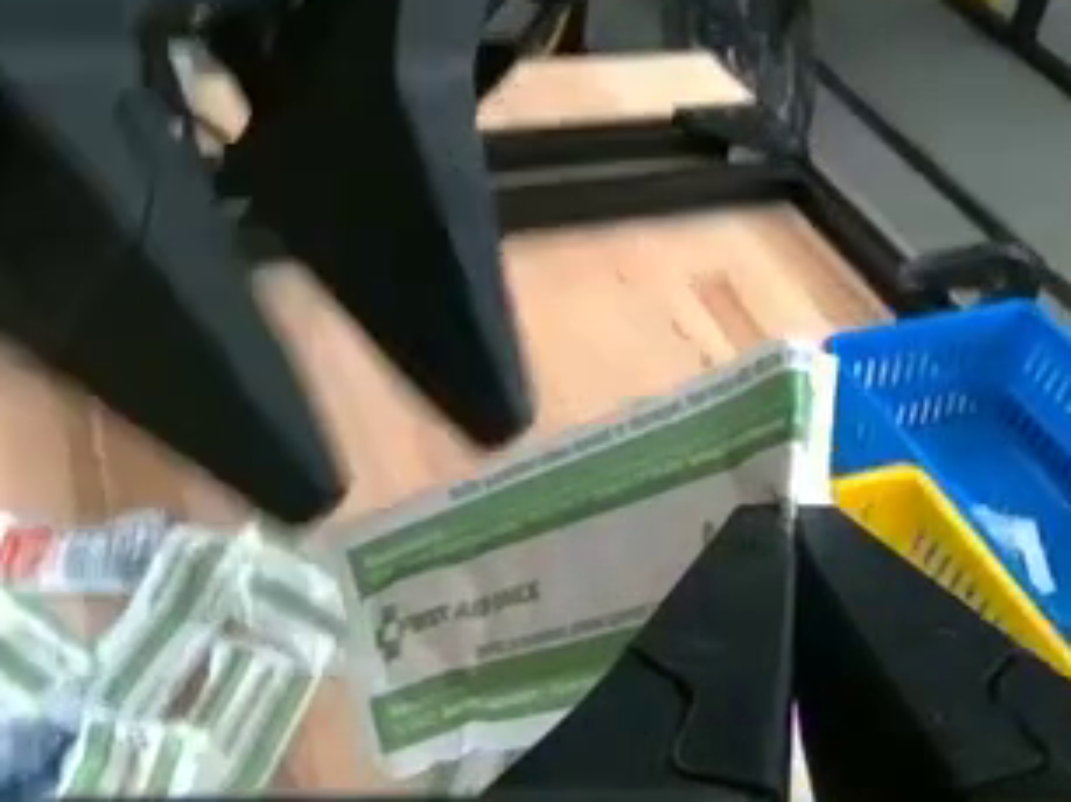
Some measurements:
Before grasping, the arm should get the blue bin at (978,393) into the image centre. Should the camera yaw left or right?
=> Right.
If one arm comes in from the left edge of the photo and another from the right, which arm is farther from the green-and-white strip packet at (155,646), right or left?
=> Right.
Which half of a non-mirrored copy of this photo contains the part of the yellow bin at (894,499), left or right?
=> Right.
